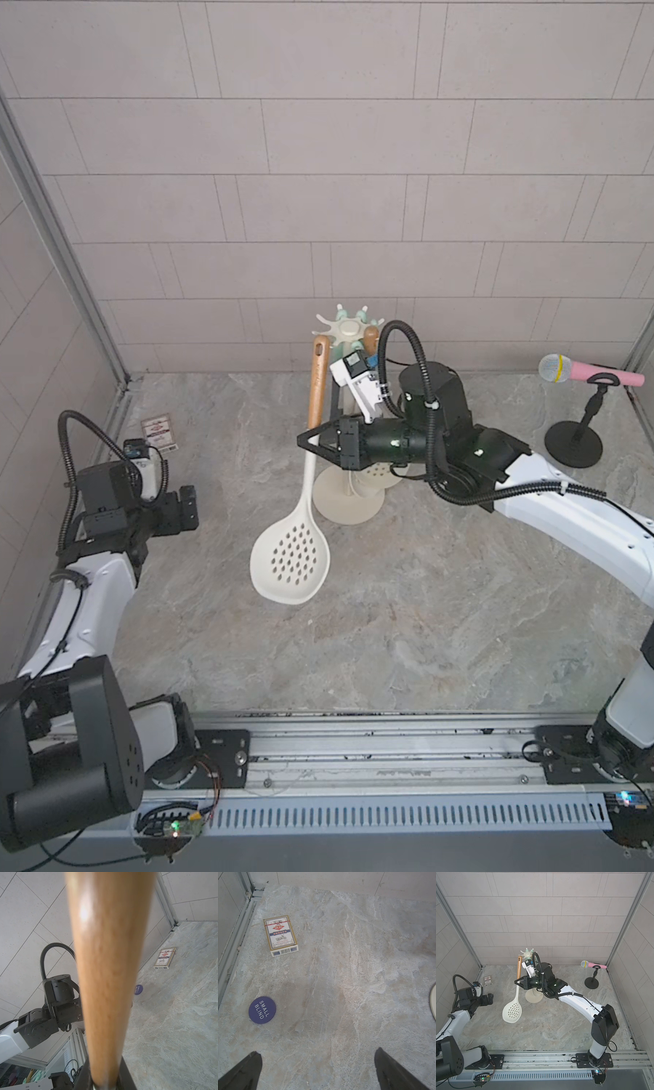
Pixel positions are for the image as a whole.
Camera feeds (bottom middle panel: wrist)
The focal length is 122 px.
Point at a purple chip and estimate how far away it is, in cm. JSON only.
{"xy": [262, 1009], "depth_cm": 21.9}
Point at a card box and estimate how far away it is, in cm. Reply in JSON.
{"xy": [280, 936], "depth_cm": 26.5}
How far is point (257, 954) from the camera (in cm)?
26.6
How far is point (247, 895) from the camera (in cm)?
36.8
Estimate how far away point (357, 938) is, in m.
0.301
